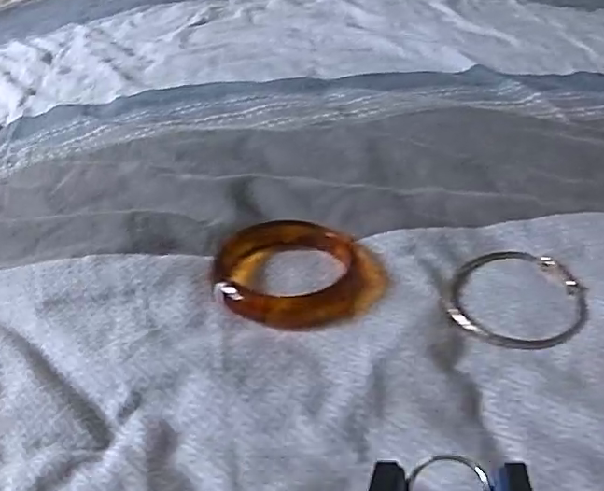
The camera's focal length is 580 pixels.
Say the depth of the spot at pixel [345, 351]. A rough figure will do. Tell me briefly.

248 mm from the camera.

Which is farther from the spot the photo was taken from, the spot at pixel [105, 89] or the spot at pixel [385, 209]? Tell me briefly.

It would be the spot at pixel [105, 89].

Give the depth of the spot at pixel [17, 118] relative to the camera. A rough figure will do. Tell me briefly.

It's roughly 505 mm from the lens.

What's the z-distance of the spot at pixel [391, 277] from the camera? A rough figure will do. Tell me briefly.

It's 285 mm away.

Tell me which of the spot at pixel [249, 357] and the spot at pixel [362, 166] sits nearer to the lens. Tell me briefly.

The spot at pixel [249, 357], it seems.

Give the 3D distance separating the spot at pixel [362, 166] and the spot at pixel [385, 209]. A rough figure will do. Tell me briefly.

Best guess: 52 mm.

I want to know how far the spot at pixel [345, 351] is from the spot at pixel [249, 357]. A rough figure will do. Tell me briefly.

I get 43 mm.

